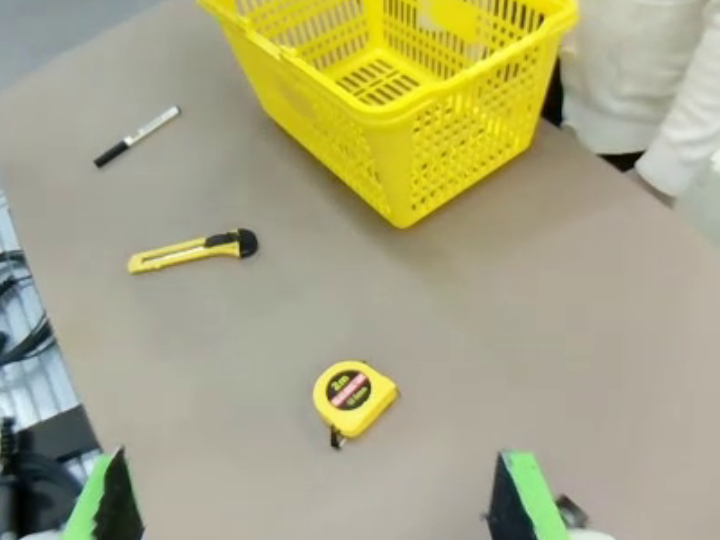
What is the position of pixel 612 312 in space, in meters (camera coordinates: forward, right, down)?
(0.573, 0.234, 0.039)

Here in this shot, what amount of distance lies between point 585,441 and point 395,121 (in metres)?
0.301

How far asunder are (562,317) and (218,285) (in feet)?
1.111

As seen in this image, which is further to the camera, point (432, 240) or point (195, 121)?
point (195, 121)

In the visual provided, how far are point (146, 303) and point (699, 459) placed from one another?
0.547m

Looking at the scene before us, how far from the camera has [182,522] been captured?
1.656ft

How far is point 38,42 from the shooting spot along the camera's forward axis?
286.6 centimetres

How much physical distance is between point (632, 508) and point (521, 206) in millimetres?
325

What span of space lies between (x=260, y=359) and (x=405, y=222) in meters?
0.194

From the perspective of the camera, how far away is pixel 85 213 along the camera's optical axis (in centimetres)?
75.1

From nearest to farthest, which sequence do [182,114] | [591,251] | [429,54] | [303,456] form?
[303,456], [591,251], [429,54], [182,114]

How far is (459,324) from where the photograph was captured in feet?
1.931

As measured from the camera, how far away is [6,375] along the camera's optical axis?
79.2 centimetres

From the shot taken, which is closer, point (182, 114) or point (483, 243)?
point (483, 243)

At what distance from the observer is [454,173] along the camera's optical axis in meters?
0.628

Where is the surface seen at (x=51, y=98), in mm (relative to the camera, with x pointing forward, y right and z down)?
(926, -484, -273)

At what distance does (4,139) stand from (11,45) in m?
2.570

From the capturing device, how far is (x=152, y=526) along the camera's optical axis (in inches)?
19.88

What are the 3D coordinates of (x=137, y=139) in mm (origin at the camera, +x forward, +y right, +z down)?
(816, -292, -173)

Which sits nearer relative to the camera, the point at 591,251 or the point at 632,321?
the point at 632,321

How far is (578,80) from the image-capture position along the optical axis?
753 millimetres

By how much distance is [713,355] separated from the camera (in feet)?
1.738

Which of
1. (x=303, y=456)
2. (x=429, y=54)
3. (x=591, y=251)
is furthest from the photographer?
(x=429, y=54)
